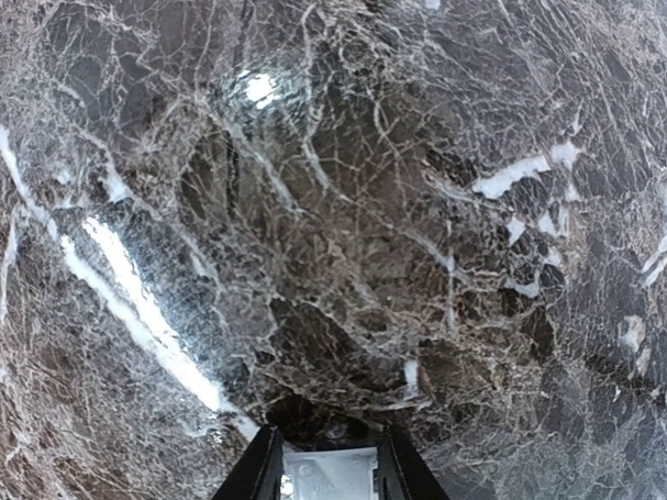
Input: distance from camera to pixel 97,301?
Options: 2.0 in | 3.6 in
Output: 3.6 in
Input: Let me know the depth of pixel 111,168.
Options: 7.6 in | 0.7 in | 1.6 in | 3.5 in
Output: 3.5 in
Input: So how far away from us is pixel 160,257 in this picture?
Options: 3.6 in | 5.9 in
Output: 3.6 in
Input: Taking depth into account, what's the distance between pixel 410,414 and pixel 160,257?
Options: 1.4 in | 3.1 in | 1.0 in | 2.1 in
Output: 3.1 in
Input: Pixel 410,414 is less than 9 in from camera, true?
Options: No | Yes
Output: Yes
